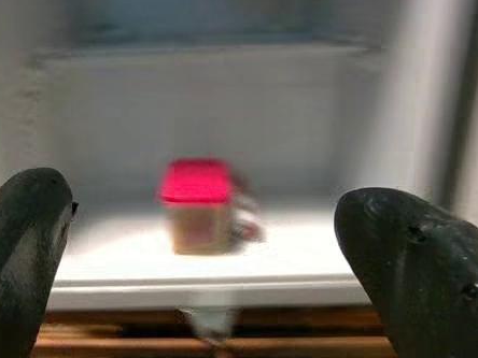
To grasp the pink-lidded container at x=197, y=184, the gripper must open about 6 centimetres.
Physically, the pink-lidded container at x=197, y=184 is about 10 centimetres in length.
